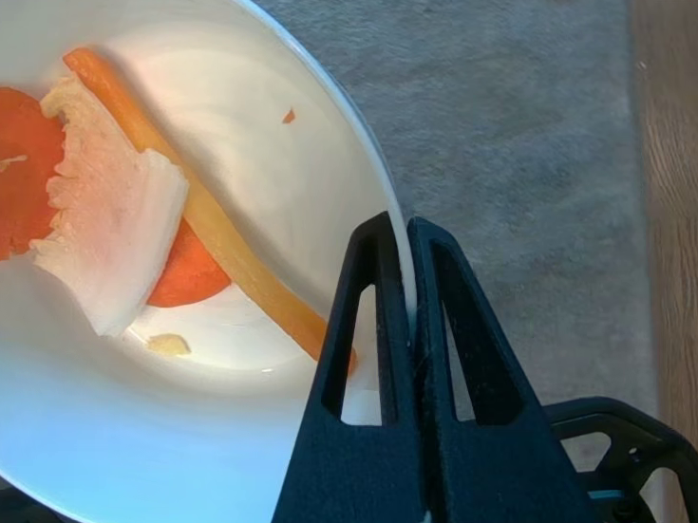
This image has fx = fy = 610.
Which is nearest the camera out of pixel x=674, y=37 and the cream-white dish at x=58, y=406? cream-white dish at x=58, y=406
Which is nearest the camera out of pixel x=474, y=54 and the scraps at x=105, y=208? scraps at x=105, y=208
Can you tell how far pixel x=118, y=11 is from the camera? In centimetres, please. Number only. 12.7
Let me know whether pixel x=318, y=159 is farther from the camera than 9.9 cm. Yes.
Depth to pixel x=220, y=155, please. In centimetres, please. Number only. 14.9
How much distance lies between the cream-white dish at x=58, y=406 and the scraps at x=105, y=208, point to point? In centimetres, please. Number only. 5.1
